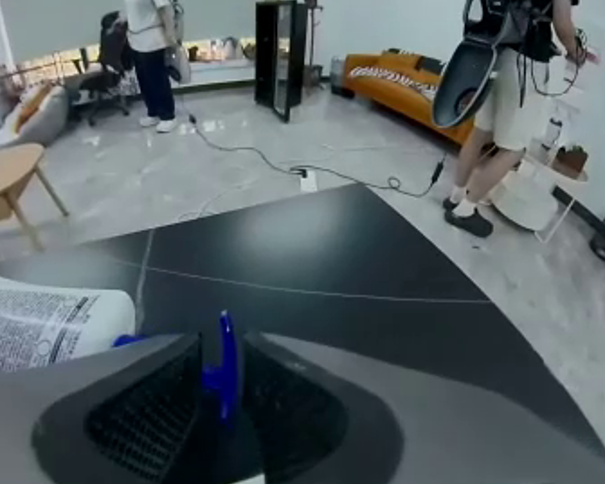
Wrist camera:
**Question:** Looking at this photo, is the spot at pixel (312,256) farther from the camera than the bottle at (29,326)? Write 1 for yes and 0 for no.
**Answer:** 1

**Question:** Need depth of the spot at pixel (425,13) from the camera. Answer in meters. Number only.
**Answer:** 2.333

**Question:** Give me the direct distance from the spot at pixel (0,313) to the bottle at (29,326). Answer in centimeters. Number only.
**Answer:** 2.3

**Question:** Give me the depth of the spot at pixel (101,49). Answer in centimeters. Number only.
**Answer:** 180.3

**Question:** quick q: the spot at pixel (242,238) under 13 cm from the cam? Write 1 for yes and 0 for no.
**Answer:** 0

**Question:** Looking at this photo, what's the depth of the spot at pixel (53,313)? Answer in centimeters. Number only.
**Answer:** 9.9

